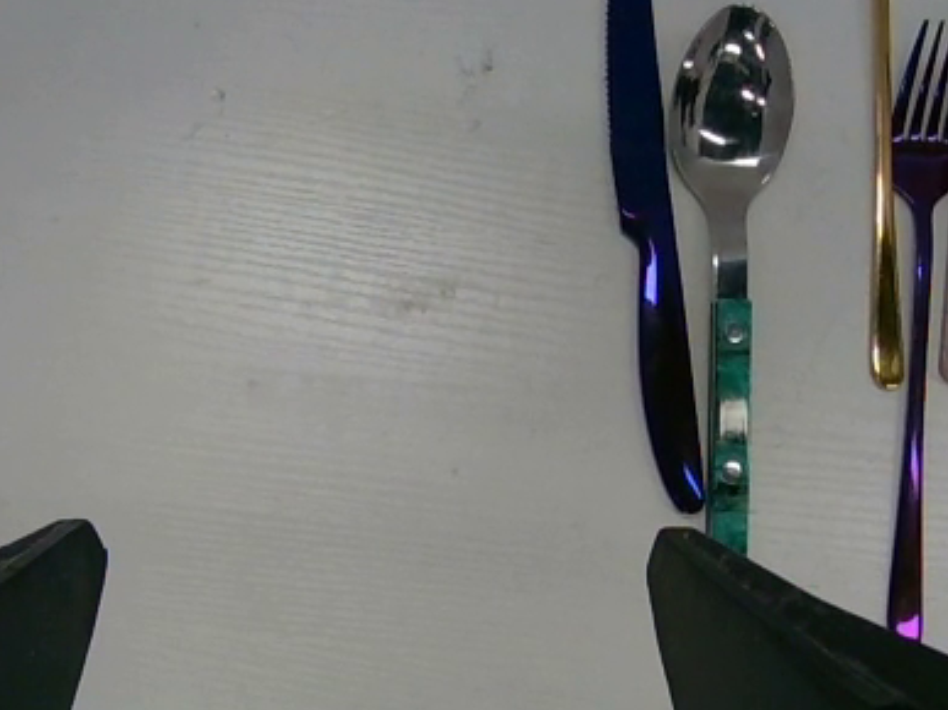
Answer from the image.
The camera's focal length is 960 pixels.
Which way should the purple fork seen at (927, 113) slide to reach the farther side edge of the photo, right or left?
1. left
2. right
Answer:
1
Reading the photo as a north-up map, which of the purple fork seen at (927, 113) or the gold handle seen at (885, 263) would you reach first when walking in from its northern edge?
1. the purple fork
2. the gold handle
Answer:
1
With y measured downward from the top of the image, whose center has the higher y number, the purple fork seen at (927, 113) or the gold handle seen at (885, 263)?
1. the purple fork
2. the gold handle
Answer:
2
